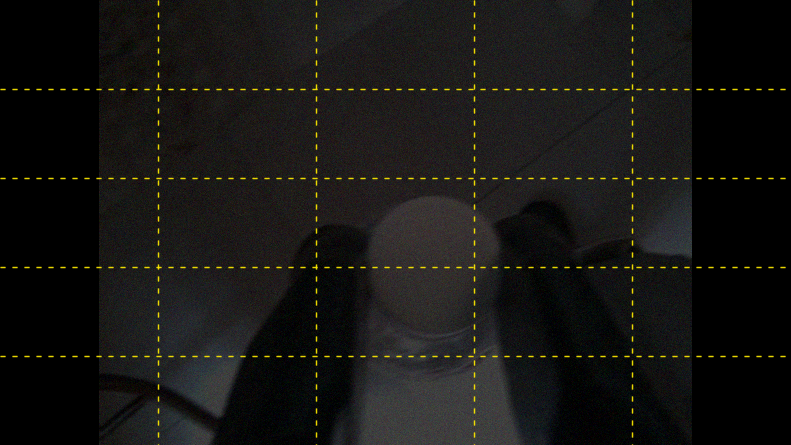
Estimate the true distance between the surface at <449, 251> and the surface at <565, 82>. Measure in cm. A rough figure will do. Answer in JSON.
{"answer_cm": 58}
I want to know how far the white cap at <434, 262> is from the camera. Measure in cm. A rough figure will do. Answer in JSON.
{"answer_cm": 9}
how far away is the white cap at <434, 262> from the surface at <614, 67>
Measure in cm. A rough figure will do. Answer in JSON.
{"answer_cm": 60}
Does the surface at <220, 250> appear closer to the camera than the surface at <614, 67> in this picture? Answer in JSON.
{"answer": false}
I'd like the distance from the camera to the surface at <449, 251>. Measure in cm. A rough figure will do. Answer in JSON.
{"answer_cm": 9}
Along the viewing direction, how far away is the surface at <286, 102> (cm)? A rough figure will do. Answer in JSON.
{"answer_cm": 69}
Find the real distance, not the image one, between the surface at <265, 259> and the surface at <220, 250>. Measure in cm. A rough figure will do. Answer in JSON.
{"answer_cm": 8}
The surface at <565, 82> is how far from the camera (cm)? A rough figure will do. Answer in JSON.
{"answer_cm": 59}
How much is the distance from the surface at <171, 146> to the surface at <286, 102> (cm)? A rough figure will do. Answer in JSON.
{"answer_cm": 22}
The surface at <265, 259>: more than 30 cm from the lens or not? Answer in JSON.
{"answer": true}
